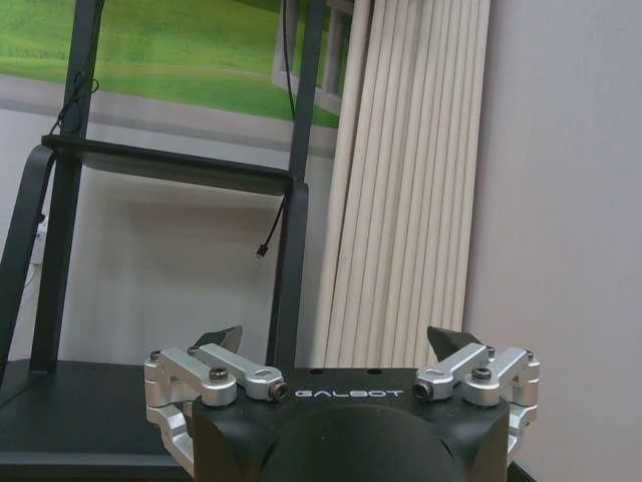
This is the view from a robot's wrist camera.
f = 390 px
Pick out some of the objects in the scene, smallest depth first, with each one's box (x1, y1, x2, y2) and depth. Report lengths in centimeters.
1. black metal shelf rack: [0, 0, 325, 480]; 69.7 cm
2. beige folding curtain: [310, 0, 490, 367]; 98.5 cm
3. green landscape picture: [0, 0, 291, 119]; 105.6 cm

